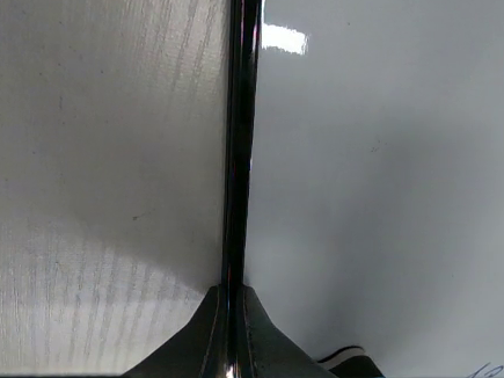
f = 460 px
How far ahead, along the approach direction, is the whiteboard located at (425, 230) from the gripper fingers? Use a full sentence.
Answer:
Counting only the direction the gripper points, the whiteboard located at (425, 230) is ahead of the jaw tips by 2.6cm.
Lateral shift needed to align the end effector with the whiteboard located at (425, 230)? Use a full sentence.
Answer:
The lateral shift required before the jaws line up with the whiteboard located at (425, 230) is 7.0cm to the right.
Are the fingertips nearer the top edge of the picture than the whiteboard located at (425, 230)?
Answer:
No.
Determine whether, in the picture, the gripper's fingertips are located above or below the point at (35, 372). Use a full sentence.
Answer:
The gripper's fingertips appear above the point at (35, 372) in the picture.
